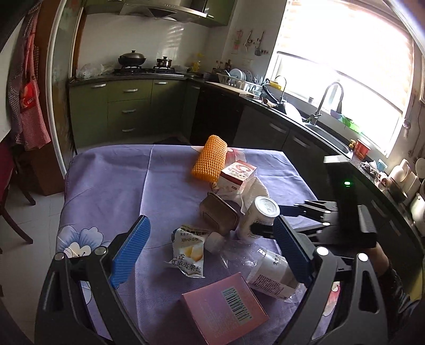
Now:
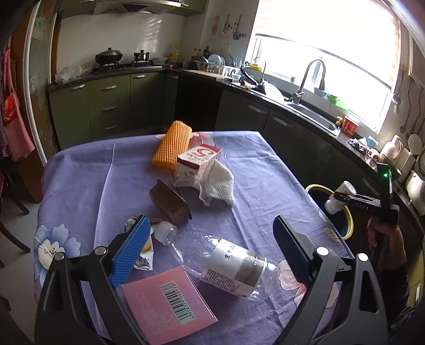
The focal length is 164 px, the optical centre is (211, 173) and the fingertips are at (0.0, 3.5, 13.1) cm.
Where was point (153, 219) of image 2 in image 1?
[201, 229]
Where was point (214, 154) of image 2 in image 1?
[251, 171]
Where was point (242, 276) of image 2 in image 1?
[286, 280]
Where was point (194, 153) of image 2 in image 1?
[234, 169]
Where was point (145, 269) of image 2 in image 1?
[197, 277]
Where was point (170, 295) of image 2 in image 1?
[231, 299]
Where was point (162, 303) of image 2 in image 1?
[223, 307]
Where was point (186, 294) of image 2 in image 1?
[244, 298]
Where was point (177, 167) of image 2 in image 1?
[219, 180]
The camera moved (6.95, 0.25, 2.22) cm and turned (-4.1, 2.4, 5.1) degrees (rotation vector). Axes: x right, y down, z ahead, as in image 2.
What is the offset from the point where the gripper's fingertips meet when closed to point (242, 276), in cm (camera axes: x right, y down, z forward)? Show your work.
Match in image 1: (286, 280)
Lens distortion: too large to triangulate
Estimated depth ~ 15.9 cm
Right of the camera ~ 3.6 cm
Down from the camera ~ 11.9 cm
From the fingertips = (right, down, depth) - fingertips = (3.6, 11.9, 15.9) - (0.0, 3.5, 13.1) = (3.6, 8.4, 2.8) cm
Between the fingers? no
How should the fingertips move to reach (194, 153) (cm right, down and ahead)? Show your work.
Match in image 1: (234, 169)
Lens distortion: small
Corrected for the turn = (234, 169) rotated by (4.1, -2.4, -5.1) degrees = (226, 156)
Disparity in x = 226 - 194 = 32 px
Pixels from centre = 226 - 211 = 15 px
Depth = (focal length * move right - pixels from centre * move ahead) / disparity = (164 * 6.95 - 15 * 2.22) / 32 = (1139.8 - 33.3) / 32 = 1106.5 / 32 = 34.6 cm
Right of the camera = (x - centre x) * depth / focal length = (194 - 211) * 34.6 / 164 = -3.6 cm
Down from the camera = (y - centre y) * depth / focal length = (153 - 173) * 34.6 / 164 = -4.2 cm
From the fingertips = (right, down, depth) - fingertips = (-3.6, -4.2, 34.6) - (0.0, 3.5, 13.1) = (-3.6, -7.7, 21.5) cm
Between the fingers? no
